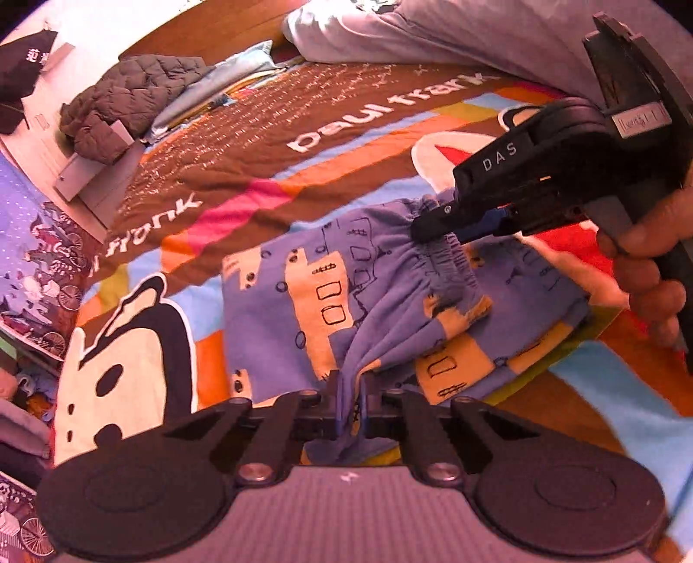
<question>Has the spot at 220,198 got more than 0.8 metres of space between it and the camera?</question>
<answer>No</answer>
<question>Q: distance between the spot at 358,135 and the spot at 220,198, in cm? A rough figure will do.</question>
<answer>23 centimetres</answer>
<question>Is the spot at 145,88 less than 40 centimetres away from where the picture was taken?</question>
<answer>No</answer>
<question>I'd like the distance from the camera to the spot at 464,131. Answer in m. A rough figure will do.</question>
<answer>0.37 metres</answer>
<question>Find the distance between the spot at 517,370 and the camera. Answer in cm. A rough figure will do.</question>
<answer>16 centimetres</answer>
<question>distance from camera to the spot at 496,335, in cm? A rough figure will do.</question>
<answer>16 centimetres</answer>
